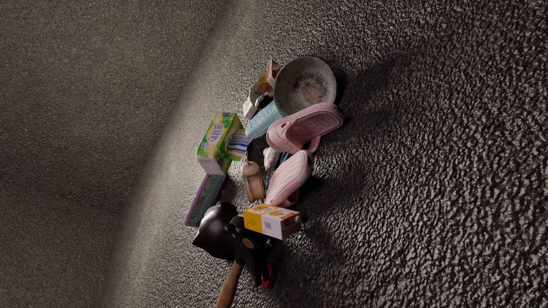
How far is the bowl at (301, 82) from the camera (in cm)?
90.8
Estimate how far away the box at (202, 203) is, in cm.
135.0
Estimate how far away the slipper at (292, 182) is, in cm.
87.8
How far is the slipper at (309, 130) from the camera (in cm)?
87.3
